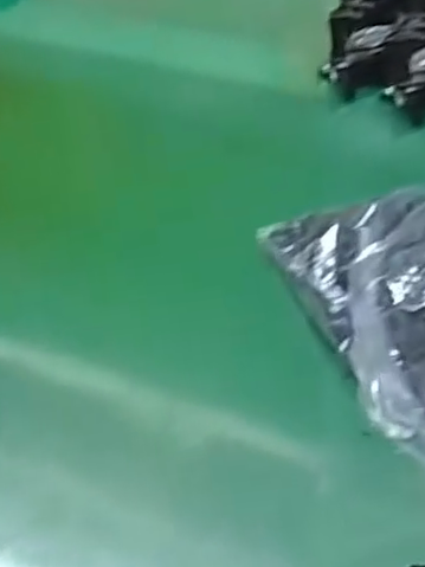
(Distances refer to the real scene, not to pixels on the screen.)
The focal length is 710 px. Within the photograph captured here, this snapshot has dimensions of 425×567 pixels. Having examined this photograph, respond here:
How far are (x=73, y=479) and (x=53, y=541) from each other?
3.29 inches

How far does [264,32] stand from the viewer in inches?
40.30

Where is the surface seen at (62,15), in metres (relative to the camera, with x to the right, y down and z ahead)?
(-0.214, -0.383, 0.971)

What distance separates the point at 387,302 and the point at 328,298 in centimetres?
8.2

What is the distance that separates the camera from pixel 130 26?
1008 millimetres

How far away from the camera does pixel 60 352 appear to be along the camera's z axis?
3.344ft

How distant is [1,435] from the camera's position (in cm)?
102.6

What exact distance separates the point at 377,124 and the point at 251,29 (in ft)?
1.37

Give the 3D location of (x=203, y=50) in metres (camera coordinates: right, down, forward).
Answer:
(-0.013, -0.350, 1.041)

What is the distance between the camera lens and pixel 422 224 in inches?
19.01

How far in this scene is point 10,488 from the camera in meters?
1.03

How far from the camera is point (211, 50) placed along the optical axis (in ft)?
3.42

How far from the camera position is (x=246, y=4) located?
1008 mm

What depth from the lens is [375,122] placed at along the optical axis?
0.69m

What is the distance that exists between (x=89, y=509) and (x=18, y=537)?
10.4 cm

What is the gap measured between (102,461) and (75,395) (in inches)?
4.00

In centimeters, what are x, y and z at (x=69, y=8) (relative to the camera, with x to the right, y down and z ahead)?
(-20.4, -39.3, 97.1)

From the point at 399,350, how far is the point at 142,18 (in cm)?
74.8
